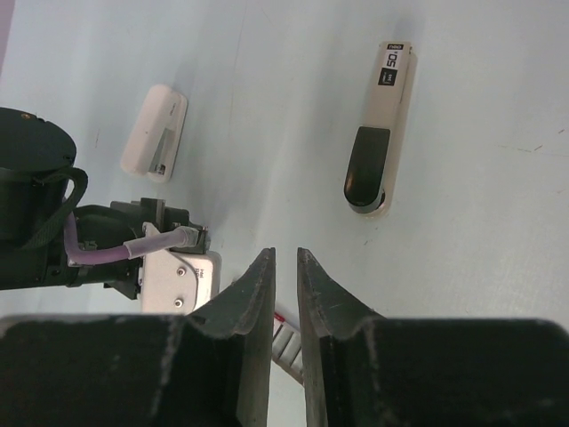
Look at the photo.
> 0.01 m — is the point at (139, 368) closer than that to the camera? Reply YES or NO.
NO.
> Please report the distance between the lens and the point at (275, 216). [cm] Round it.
Around 36 cm.
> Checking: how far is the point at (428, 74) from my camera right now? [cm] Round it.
Around 31 cm.
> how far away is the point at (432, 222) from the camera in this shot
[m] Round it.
Around 0.30 m.
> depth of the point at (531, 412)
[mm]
Around 30 mm.
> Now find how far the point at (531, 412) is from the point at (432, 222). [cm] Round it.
Around 29 cm.
